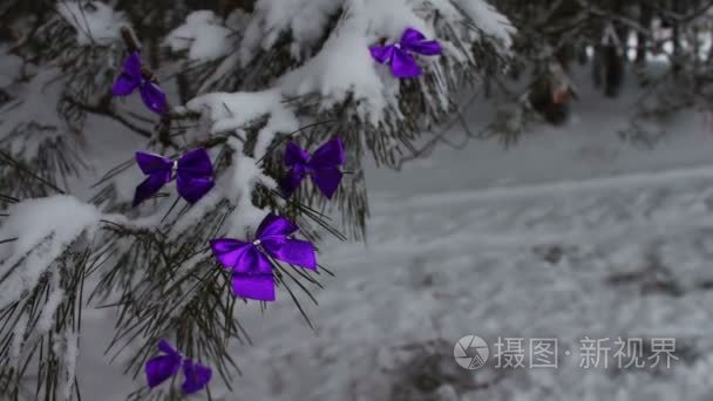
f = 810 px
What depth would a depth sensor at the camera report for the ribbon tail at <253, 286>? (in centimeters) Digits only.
52.8
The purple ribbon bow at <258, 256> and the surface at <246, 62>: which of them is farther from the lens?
surface at <246, 62>
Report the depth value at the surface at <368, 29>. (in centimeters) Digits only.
72.6
